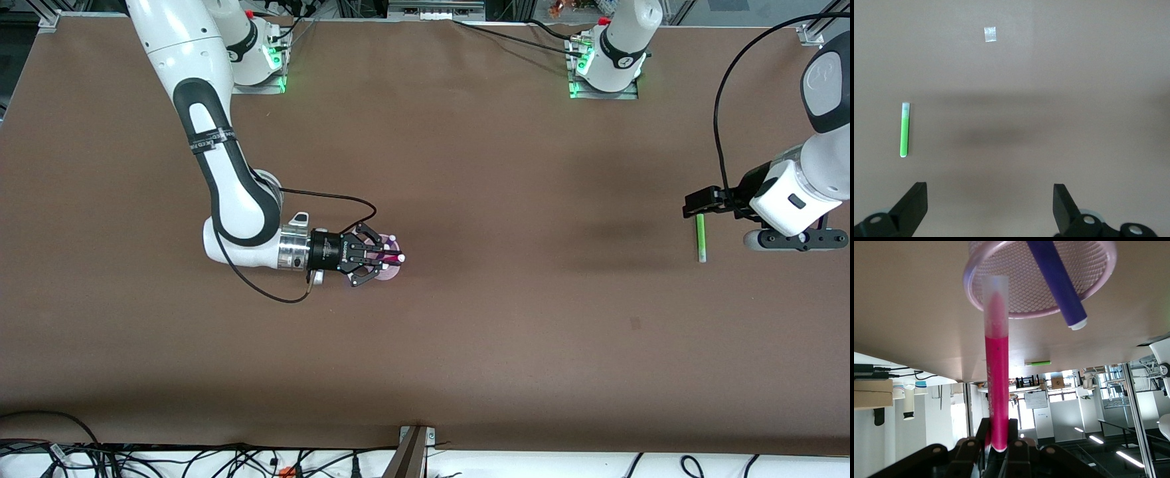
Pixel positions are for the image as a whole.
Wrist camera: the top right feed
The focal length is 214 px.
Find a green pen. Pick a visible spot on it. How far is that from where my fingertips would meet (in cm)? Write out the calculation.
Where the fingertips would meet: pixel (991, 187), depth: about 16.4 cm
Green pen: pixel (904, 130), depth: about 49.3 cm
Ahead = object depth - fingertip depth = 49.3 - 16.4 = 32.9 cm
Right of the fingertips: about -22.2 cm
Down from the fingertips: about -0.8 cm
Total distance = sqrt(ahead^2 + right^2 + down^2) = sqrt(32.9^2 + (-22.2)^2 + (-0.8)^2) = 39.7 cm
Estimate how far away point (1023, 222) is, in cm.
56.5
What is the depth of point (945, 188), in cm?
53.7
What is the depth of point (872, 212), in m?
0.55
